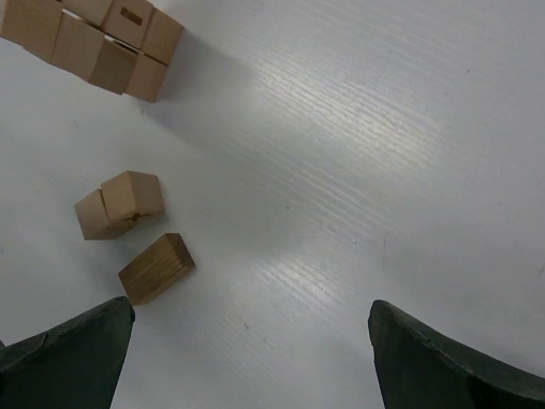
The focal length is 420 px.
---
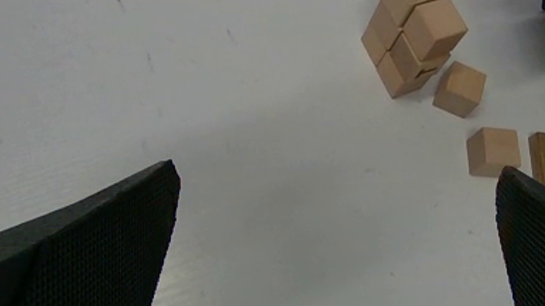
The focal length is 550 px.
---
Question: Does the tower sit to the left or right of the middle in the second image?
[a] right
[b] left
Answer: [a]

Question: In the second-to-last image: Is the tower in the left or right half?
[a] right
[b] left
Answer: [b]

